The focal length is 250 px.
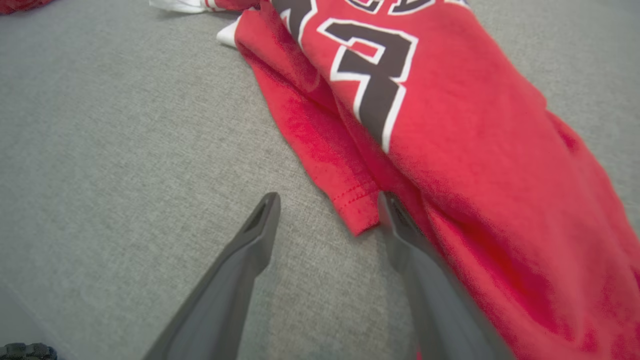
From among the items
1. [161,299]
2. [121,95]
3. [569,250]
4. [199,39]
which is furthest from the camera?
[199,39]

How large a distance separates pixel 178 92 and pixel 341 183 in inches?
4.90

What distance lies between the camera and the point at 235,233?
0.375 ft

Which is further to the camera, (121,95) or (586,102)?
(121,95)

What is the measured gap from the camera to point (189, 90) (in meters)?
0.157

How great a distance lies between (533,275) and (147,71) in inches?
9.18

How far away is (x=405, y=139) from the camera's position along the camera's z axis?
3.14 inches

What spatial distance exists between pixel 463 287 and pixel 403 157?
1.60 inches

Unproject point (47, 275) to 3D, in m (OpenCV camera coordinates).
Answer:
(-0.145, 0.051, 0.124)

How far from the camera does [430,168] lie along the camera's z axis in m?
0.076

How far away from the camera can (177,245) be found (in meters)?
0.116

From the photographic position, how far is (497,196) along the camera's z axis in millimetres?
70

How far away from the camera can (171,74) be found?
166 mm

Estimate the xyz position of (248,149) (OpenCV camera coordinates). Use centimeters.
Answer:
(-3.8, -1.6, 13.2)

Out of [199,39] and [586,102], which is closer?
[586,102]

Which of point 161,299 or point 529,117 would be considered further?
point 161,299

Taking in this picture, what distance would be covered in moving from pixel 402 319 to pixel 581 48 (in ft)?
0.746

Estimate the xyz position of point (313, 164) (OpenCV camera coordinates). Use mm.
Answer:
(-3, -7, 119)

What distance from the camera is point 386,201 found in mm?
98

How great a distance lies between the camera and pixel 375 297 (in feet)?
0.321

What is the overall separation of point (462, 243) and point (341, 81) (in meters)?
0.069

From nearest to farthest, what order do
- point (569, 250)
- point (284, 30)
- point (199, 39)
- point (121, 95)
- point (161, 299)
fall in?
point (569, 250)
point (161, 299)
point (284, 30)
point (121, 95)
point (199, 39)

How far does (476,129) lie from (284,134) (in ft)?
0.281
